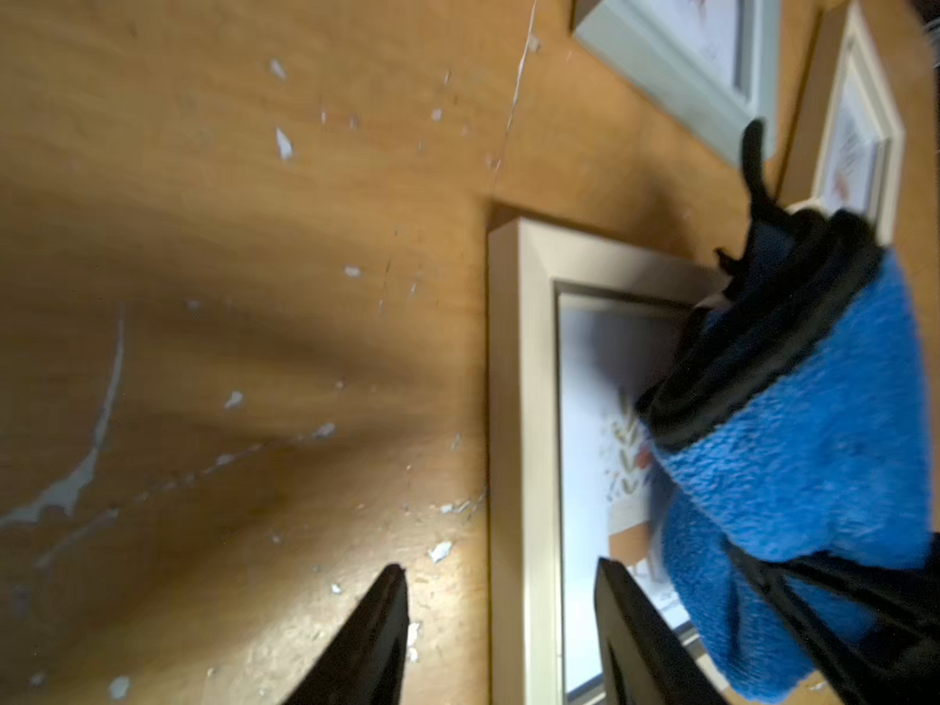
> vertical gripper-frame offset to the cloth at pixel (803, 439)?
up 0.8 inches
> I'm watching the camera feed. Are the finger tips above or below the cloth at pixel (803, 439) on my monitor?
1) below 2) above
1
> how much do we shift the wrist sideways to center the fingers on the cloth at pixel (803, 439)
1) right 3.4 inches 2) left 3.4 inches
1
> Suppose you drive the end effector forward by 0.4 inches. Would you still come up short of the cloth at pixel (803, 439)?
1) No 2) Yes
2
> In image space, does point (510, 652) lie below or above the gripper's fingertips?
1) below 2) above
1
